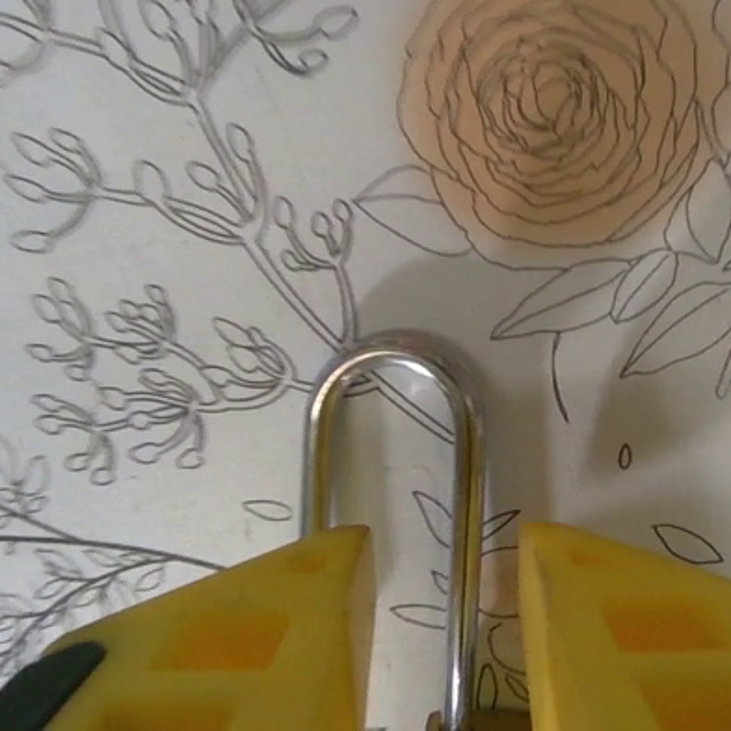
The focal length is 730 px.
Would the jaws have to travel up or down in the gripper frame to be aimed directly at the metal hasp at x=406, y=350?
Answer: up
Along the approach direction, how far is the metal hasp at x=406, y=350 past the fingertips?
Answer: 1.4 centimeters
